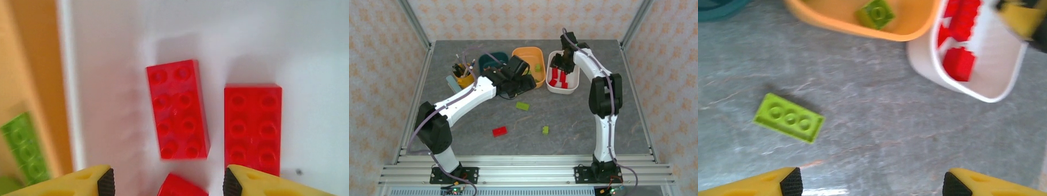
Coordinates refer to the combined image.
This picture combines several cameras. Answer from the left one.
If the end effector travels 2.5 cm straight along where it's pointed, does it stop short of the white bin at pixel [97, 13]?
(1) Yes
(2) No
(1)
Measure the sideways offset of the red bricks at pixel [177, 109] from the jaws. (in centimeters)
Right by 0.6 cm.
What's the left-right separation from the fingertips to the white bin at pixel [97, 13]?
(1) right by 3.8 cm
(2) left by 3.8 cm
(2)
